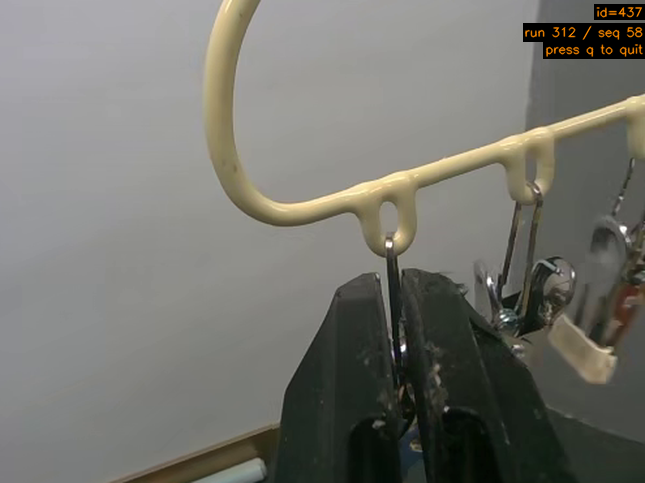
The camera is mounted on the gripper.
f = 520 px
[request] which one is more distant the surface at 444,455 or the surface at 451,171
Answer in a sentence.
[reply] Of the pair the surface at 444,455 and the surface at 451,171, the one farther out is the surface at 451,171.
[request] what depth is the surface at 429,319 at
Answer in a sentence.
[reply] The camera is separated from the surface at 429,319 by 3.0 inches.
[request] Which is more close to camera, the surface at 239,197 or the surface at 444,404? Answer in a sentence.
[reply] Between the surface at 444,404 and the surface at 239,197, the nearer to the camera turns out to be the surface at 444,404.
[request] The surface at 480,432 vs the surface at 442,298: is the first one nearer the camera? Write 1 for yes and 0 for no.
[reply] 1
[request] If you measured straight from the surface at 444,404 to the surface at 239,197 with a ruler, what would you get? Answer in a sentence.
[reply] A straight line from the surface at 444,404 to the surface at 239,197 would be 2.2 inches long.
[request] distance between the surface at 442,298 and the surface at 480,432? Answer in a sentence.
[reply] Measured in 3D, the distance from the surface at 442,298 to the surface at 480,432 is 1.0 inches.
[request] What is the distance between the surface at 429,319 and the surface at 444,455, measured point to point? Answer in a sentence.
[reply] The surface at 444,455 lies at a distance from the surface at 429,319 of about 0.8 inches.
